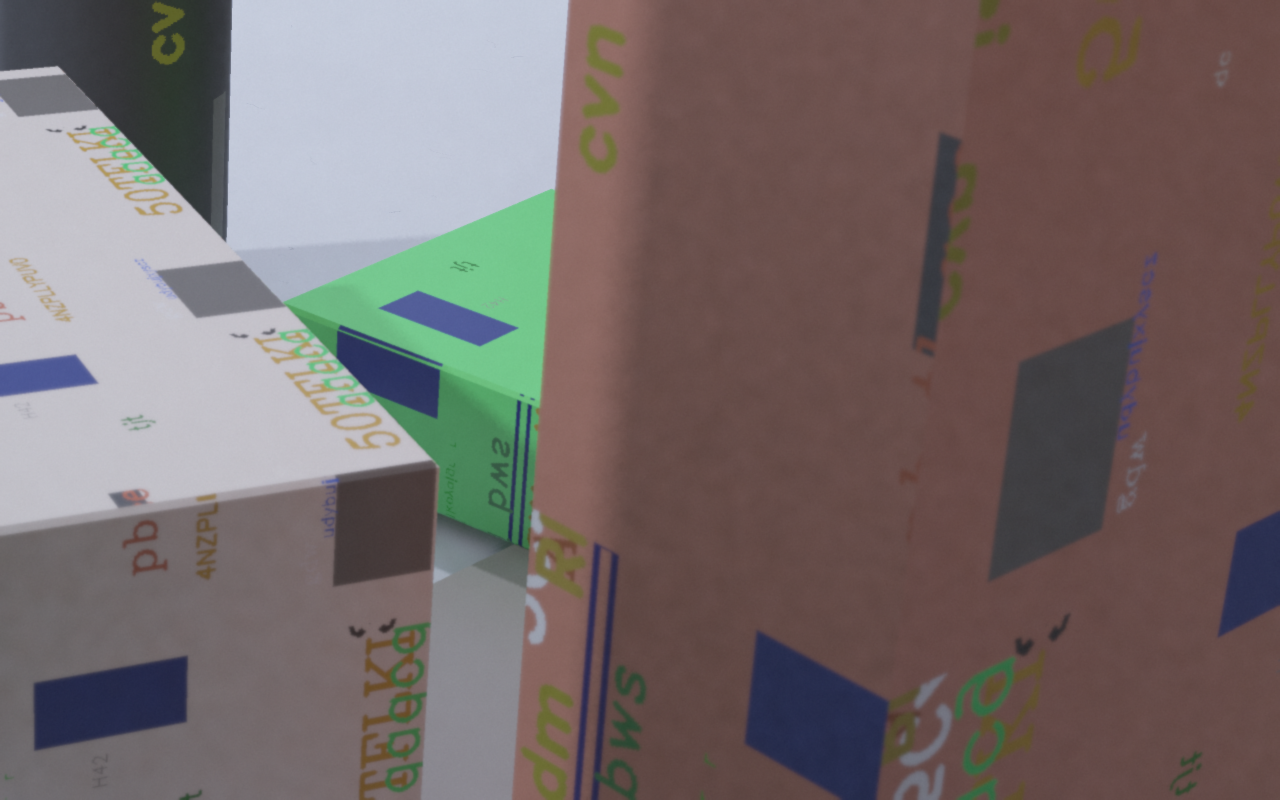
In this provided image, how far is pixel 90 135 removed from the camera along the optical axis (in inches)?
18.85

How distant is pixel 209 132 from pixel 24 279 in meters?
0.150

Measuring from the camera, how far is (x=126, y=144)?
0.477m

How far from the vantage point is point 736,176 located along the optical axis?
32.0cm

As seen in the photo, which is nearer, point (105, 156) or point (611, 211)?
point (611, 211)

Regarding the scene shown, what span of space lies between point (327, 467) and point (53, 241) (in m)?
0.079

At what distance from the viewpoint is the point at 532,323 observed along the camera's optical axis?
53.2cm

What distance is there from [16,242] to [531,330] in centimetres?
11.4

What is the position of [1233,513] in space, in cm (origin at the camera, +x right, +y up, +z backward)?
(7.0, -1.3, -36.4)

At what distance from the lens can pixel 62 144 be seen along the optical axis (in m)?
0.474

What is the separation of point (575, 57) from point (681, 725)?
0.249 feet

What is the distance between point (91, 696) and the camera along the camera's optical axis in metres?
0.377

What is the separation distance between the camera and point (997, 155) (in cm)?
30.2

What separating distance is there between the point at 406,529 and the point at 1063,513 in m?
0.092

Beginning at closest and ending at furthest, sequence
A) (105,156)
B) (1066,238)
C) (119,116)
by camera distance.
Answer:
(1066,238) < (105,156) < (119,116)

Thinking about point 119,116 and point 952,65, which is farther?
point 119,116

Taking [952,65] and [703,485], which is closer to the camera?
[952,65]

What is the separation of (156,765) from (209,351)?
0.058 meters

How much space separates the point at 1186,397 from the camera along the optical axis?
13.62 inches

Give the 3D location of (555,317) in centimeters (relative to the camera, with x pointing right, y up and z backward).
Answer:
(-0.9, 0.9, -34.6)

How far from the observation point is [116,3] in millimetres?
550

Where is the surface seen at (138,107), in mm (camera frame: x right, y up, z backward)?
(-91, 53, -560)

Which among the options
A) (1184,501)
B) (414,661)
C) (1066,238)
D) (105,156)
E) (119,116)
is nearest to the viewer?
(1066,238)
